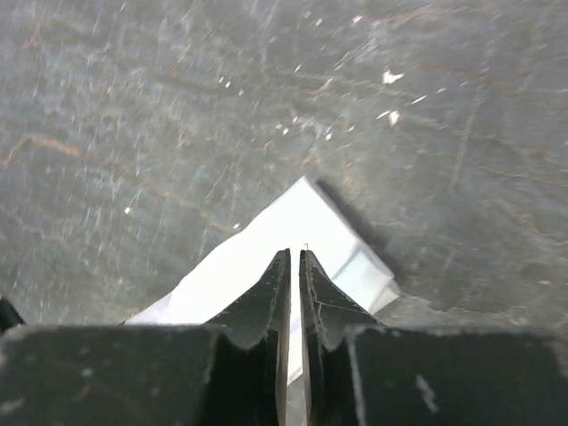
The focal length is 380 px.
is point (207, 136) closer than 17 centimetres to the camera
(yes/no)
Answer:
No.
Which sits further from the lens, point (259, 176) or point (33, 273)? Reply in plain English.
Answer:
Between point (33, 273) and point (259, 176), the greater distance from the camera belongs to point (33, 273).
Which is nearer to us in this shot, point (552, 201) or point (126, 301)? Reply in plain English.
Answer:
Of point (552, 201) and point (126, 301), the one in front from the camera's view is point (552, 201).
